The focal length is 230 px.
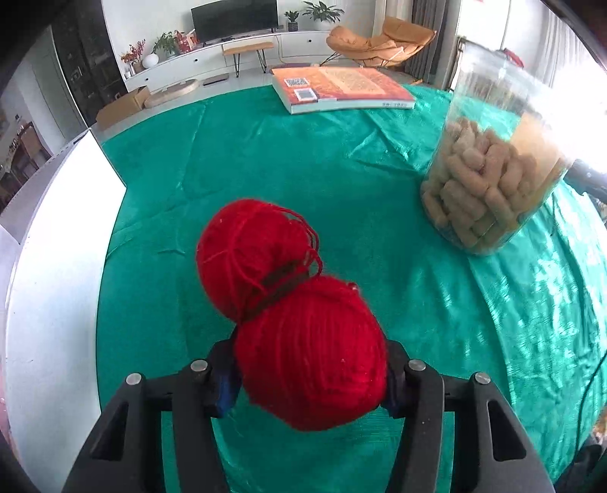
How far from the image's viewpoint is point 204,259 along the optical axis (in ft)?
0.302

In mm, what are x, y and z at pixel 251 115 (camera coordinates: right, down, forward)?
(-77, -194, 303)

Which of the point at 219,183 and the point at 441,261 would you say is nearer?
the point at 441,261

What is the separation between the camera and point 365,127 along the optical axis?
28.0 centimetres

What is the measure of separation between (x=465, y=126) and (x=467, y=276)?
0.129 meters

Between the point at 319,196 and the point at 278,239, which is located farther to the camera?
the point at 319,196

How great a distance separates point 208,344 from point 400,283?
5.92 inches

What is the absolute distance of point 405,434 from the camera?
45mm

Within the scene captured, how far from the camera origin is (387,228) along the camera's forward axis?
0.195 m

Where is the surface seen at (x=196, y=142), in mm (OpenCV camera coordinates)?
(-145, -144, 275)

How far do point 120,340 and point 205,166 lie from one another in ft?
0.670

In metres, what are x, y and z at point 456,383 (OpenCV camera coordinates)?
(0.057, 0.050, 0.063)

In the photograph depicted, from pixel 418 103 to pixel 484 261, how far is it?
1.109 feet

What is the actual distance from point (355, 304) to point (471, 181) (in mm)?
143

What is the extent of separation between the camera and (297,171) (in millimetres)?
233

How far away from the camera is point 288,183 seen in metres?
0.224

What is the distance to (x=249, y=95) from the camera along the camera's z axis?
34.8 cm

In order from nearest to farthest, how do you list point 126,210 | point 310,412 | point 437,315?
1. point 310,412
2. point 437,315
3. point 126,210

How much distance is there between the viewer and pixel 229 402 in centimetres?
6.6

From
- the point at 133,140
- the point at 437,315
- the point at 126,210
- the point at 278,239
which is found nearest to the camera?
the point at 278,239

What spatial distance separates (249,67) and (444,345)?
287.0 cm

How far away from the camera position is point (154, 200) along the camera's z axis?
0.223m

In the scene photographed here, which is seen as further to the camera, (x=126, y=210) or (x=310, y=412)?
(x=126, y=210)
